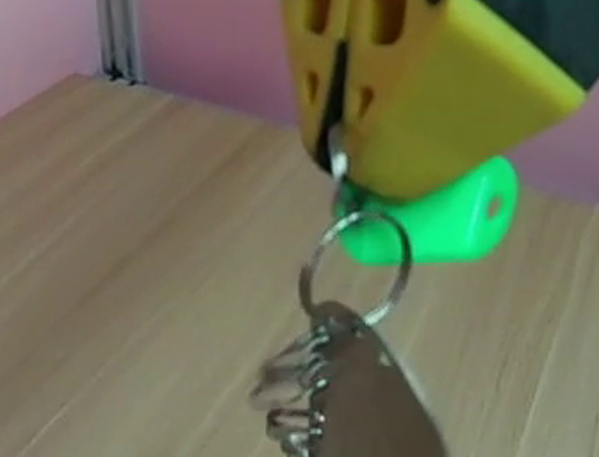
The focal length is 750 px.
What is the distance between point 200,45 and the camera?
852 millimetres

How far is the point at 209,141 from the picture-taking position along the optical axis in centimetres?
72.0

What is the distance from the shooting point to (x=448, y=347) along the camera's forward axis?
1.649 ft

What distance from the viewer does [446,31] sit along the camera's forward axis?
98mm

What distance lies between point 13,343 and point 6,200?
184mm

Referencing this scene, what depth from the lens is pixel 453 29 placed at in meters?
0.10

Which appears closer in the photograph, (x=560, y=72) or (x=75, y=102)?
(x=560, y=72)

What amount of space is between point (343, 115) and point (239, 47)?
736mm

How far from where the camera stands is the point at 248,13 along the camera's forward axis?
0.80 metres

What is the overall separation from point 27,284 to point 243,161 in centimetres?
23.7

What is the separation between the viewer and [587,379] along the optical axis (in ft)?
1.56

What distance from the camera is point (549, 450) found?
0.43 metres

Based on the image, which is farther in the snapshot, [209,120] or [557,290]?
[209,120]

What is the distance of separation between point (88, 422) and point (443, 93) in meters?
0.40

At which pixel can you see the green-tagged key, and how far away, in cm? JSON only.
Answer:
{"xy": [444, 216], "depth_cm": 13.6}

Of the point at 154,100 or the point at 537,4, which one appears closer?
the point at 537,4

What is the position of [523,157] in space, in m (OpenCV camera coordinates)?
(0.230, -0.069, 0.744)

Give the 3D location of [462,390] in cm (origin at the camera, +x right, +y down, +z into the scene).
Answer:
(10.5, 10.6, 47.1)
